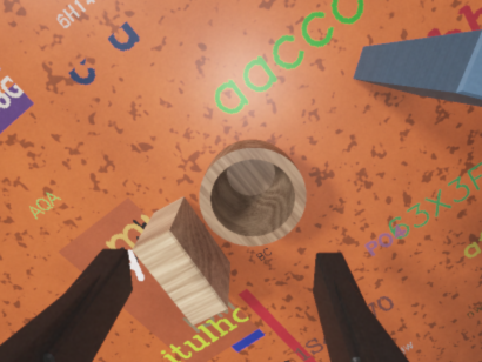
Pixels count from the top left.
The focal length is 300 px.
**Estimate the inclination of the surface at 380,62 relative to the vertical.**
0°

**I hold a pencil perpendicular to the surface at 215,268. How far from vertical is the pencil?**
90°

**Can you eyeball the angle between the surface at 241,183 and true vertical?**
90°

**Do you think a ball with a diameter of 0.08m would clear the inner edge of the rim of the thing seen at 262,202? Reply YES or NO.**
NO

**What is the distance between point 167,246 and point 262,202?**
0.05m

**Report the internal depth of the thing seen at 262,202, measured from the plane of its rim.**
0.03m

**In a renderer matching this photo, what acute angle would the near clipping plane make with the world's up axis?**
68°

